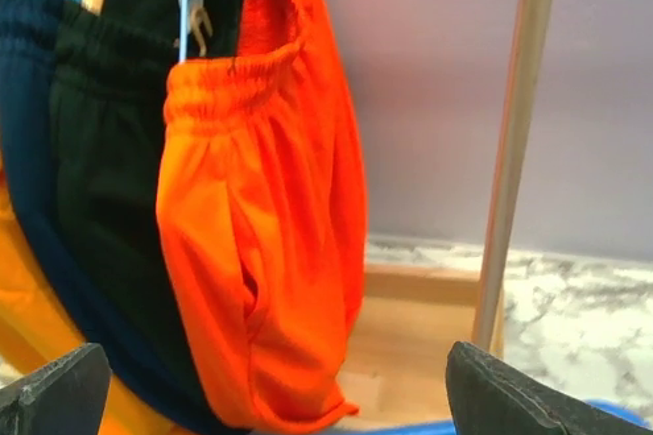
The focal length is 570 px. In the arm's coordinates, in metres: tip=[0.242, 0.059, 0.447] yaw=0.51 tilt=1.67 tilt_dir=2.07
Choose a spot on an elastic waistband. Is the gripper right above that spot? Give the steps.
Elastic waistband: pixel (25, 15)
Going straight down, the gripper lands: below the image
Offset right in the image ≈ -0.142 m
Offset up in the image ≈ 0.226 m
Image right, in the arm's axes = (cos(yaw), sin(yaw)) = (cos(0.51), sin(0.51)) = (0.873, 0.488)
Image up, in the arm's axes = (-sin(yaw), cos(yaw)) = (-0.488, 0.873)
Move = offset right × image right + offset up × image up = -0.142 × (0.873, 0.488) + 0.226 × (-0.488, 0.873) = (-0.234, 0.128) m
Target = tip + move = (0.242, 0.059) + (-0.234, 0.128) = (0.008, 0.187) m
Length of the move = √((-0.234)² + 0.128²) = 0.267 m
Lined up (within 0.02 m)? 0.267 ≥ 0.02, so no
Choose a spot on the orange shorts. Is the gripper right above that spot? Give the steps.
Orange shorts: pixel (261, 173)
Going straight down, the gripper lands: below the image
Offset right in the image ≈ -0.032 m
Offset up in the image ≈ 0.230 m
Image right, in the arm's axes = (cos(yaw), sin(yaw)) = (cos(0.51), sin(0.51)) = (0.873, 0.488)
Image up, in the arm's axes = (-sin(yaw), cos(yaw)) = (-0.488, 0.873)
Move = offset right × image right + offset up × image up = -0.032 × (0.873, 0.488) + 0.230 × (-0.488, 0.873) = (-0.140, 0.185) m
Target = tip + move = (0.242, 0.059) + (-0.140, 0.185) = (0.102, 0.244) m
Length of the move = √((-0.140)² + 0.185²) = 0.232 m
Lined up (within 0.02 m)? 0.232 ≥ 0.02, so no
